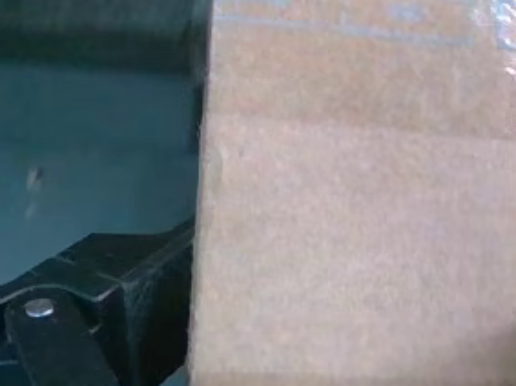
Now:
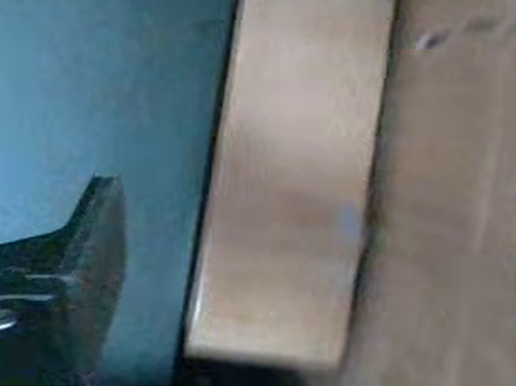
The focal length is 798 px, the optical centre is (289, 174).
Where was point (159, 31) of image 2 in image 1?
[154, 216]
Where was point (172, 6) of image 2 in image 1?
[161, 198]
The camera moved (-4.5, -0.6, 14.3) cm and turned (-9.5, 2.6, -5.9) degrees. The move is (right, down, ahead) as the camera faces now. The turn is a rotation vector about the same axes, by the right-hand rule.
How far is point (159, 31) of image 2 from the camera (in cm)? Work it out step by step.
In image 1: (154, 216)
Lens distortion: small
With the camera's turn undone = (154, 216) rotated by (9.5, -2.6, 5.9) degrees = (119, 67)
Shift in x = 119 − 159 = -40 px
Pixels from centre = 119 − 289 = -170 px
Depth = (focal length × move right − pixels from centre × move ahead) / shift = (798 × (-4.5) − (-170) × 14.3) / (-40) = (-3591 − (-2431)) / (-40) = -1160 / (-40) = 29.0 cm
